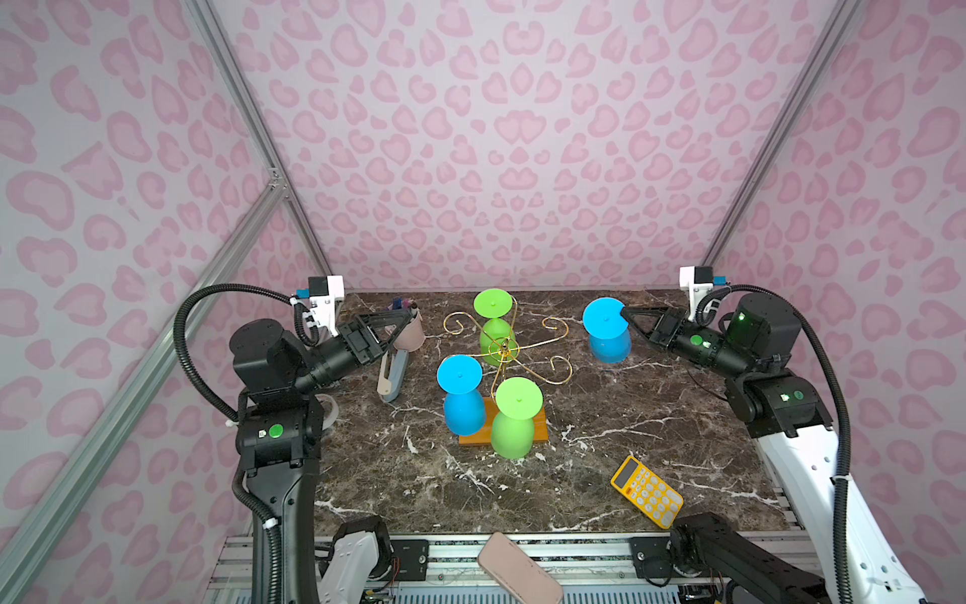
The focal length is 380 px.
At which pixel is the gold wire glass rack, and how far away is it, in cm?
(507, 349), 68.7 cm
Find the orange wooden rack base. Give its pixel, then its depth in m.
(540, 425), 0.918 m
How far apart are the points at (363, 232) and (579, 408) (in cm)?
78.0
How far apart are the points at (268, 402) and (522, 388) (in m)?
0.36
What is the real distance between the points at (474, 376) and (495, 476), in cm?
34.8
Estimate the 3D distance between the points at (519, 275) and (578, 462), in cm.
60.1
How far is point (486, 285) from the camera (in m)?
1.25
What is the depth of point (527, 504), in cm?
82.2
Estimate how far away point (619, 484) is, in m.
0.83
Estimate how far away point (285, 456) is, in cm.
42.0
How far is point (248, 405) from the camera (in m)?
0.45
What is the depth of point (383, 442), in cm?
91.0
